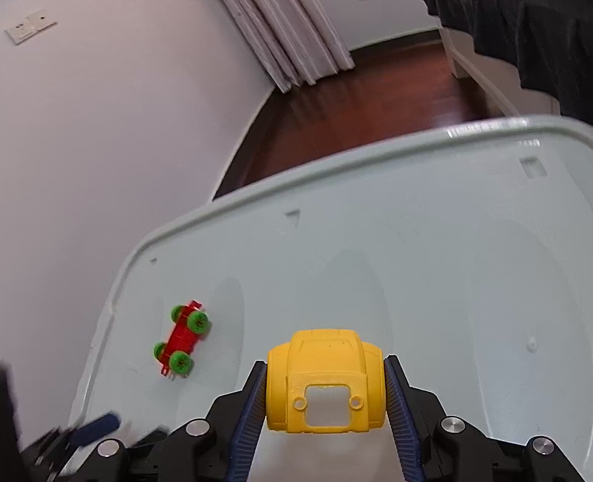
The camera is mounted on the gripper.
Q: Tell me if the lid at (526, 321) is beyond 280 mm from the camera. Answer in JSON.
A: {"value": false}
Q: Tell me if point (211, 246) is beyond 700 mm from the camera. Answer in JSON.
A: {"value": false}
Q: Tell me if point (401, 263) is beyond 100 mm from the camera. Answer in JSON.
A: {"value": true}
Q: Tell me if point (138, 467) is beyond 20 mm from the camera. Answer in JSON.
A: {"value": true}
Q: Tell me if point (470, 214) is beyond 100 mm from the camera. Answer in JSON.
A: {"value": true}
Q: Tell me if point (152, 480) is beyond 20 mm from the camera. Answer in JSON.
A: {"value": true}
